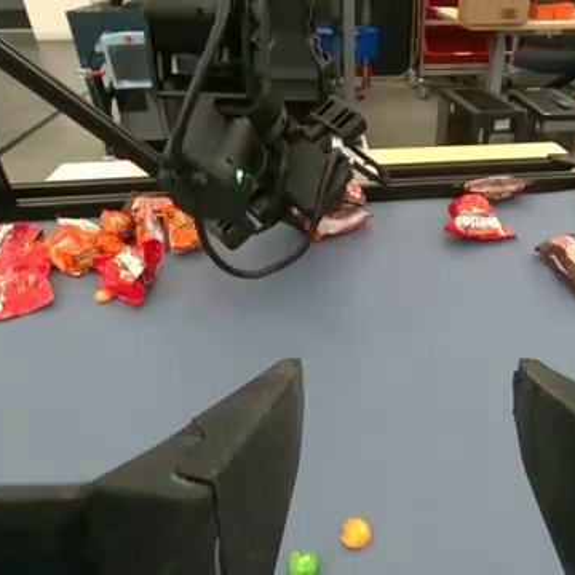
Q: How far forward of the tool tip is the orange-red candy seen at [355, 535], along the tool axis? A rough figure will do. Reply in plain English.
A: The forward distance from the fingertips along the gripper's axis to the orange-red candy seen at [355, 535] is 11 centimeters.
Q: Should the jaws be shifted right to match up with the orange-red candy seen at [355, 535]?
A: nope
